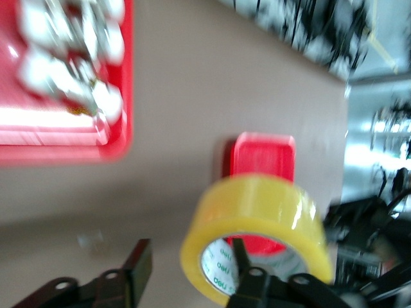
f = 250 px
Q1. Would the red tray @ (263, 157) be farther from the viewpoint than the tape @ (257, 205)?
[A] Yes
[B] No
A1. [A] Yes

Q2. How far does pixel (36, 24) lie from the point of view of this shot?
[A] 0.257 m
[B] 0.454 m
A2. [A] 0.257 m

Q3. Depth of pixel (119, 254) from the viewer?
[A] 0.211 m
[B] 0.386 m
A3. [B] 0.386 m

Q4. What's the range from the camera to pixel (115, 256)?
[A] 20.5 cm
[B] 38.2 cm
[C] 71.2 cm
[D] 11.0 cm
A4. [B] 38.2 cm

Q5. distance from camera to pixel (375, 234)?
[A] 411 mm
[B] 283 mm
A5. [B] 283 mm

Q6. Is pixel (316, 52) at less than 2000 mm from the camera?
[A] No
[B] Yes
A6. [B] Yes

